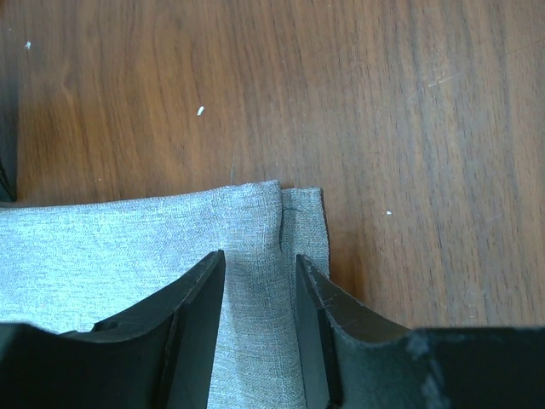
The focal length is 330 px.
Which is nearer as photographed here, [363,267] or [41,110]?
[363,267]

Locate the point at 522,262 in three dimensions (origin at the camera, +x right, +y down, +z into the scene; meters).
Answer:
(0.102, 0.023, 0.136)

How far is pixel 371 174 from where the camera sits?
155 millimetres

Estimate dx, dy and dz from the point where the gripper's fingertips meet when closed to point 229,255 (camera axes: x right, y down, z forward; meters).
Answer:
(-0.015, -0.002, 0.009)

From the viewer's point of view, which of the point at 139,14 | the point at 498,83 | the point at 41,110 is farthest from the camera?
the point at 41,110

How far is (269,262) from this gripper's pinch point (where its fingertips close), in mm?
7

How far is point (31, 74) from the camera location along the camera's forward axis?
218 mm

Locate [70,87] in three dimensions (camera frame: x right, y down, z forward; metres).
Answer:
(-0.132, -0.076, 0.208)

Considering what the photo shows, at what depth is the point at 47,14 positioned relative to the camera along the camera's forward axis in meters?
0.214

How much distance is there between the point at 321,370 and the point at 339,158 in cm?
10.7

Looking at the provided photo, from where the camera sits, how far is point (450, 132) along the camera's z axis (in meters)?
0.145

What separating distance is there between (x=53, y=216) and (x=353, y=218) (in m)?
0.156

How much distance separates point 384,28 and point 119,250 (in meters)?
0.170

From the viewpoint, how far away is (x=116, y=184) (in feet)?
0.648

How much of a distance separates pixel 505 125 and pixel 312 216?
0.299 ft

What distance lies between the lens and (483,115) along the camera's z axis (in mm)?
141

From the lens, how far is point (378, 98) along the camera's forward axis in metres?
0.154

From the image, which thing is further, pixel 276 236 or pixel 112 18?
pixel 112 18

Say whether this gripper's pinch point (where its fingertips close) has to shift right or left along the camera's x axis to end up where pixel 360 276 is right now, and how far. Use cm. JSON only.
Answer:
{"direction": "right", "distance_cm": 4.7}

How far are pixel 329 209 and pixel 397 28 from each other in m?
0.089

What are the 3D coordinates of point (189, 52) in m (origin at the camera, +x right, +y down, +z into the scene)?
(-0.049, -0.086, 0.183)

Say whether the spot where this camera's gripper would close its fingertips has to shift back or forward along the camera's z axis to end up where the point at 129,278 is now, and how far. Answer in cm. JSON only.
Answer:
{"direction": "forward", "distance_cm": 2.9}

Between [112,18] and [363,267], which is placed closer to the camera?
[363,267]

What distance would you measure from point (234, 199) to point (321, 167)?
45 mm

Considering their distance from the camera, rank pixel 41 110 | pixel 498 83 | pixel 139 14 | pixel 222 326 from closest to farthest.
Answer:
pixel 498 83
pixel 222 326
pixel 139 14
pixel 41 110

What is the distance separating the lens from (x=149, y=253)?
0.168 meters

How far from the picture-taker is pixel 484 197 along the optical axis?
0.141 metres
